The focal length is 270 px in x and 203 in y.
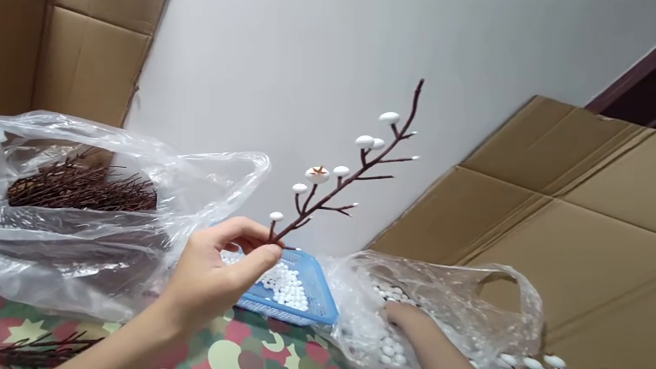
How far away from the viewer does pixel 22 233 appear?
0.168 m

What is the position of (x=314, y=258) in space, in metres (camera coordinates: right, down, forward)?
(-0.036, 0.209, 0.626)

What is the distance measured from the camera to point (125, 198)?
0.370 meters

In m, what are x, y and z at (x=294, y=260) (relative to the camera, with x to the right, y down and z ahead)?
(-0.080, 0.226, 0.634)

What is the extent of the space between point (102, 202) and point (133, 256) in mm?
191

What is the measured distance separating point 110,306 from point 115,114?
1.315ft

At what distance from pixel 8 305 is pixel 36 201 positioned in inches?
7.50

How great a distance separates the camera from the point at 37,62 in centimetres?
28.3

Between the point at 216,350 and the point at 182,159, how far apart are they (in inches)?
13.98

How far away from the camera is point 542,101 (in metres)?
0.593

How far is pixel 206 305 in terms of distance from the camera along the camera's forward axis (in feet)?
0.537

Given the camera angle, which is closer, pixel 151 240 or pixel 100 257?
pixel 100 257

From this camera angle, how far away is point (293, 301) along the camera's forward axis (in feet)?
1.738

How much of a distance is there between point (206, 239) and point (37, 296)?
20.0 cm

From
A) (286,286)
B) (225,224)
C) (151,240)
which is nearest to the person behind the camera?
(225,224)

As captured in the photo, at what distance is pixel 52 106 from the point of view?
325mm

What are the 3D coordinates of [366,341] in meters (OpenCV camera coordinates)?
(0.044, 0.319, 0.495)

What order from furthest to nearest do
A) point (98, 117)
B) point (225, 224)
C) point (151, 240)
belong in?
point (98, 117) > point (151, 240) > point (225, 224)

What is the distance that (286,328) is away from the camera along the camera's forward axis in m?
0.477

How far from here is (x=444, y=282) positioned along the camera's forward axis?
66.3 centimetres

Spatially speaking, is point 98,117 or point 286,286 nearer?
point 98,117

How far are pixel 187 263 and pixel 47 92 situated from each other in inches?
19.48
